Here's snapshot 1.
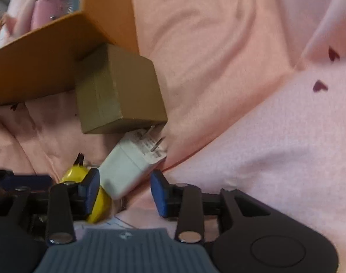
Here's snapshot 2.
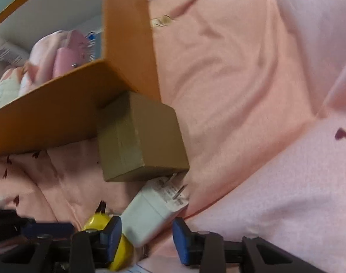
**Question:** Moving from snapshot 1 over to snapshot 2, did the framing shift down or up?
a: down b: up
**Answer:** b: up

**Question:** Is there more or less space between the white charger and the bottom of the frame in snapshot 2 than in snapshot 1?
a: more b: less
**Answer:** b: less

